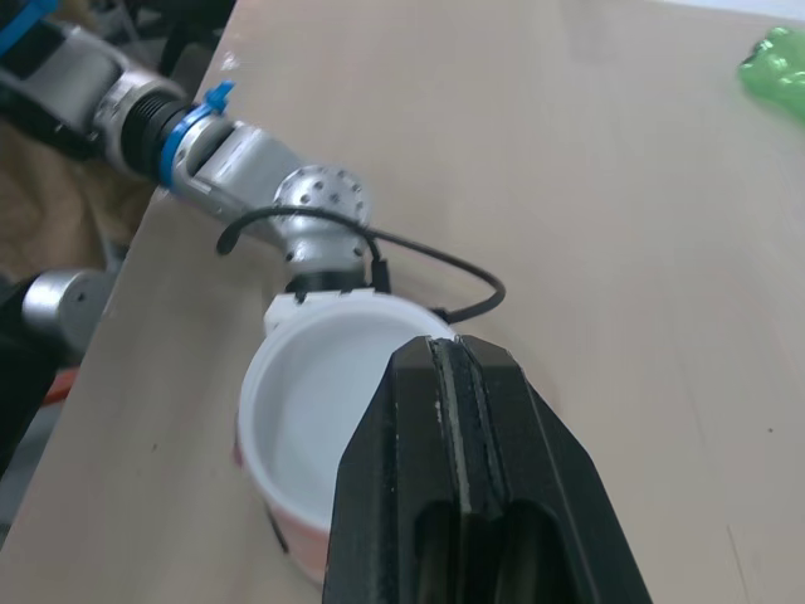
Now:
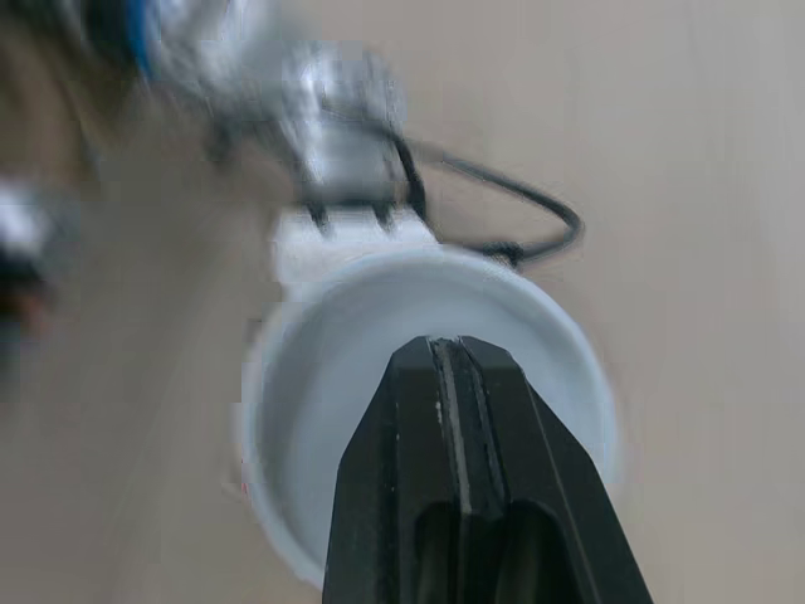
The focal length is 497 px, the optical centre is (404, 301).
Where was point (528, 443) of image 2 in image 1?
on the gripper
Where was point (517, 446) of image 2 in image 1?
on the gripper
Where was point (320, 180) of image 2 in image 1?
[305, 273]
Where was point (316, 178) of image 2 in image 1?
[302, 271]
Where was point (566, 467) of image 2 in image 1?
on the gripper
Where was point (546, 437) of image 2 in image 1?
on the gripper
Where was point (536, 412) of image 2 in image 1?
on the gripper
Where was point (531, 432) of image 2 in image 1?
on the gripper
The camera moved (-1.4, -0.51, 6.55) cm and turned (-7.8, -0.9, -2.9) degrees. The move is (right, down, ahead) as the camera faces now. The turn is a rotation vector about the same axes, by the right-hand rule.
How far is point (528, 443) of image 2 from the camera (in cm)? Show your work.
Same point in image 1: it moves with the camera, so can't triangulate
Estimated depth ≈ 6.3 cm
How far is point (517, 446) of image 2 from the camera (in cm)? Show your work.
Same point in image 1: it moves with the camera, so can't triangulate
Estimated depth ≈ 6.2 cm
